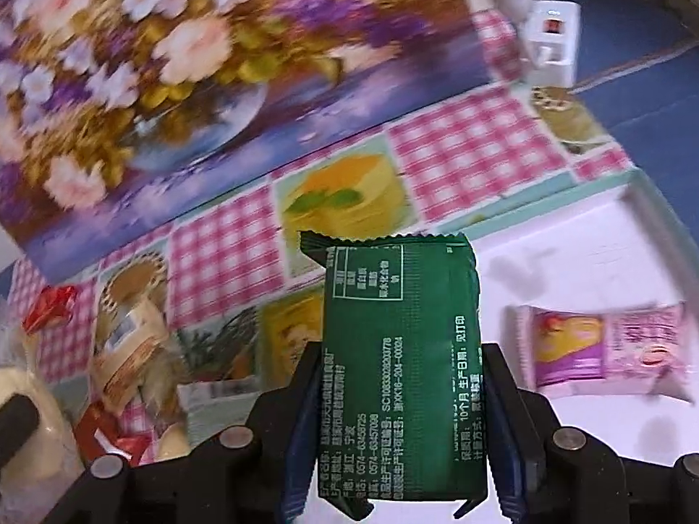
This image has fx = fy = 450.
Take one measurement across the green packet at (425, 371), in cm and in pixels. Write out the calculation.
True size ~ 3.9 cm
Endpoints: (322, 376), (482, 369)
Size in the image = sqrt((482 - 322)**2 + (376 - 369)**2) = 160 px
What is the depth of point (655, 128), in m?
0.323
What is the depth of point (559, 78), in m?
0.371
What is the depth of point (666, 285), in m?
0.254
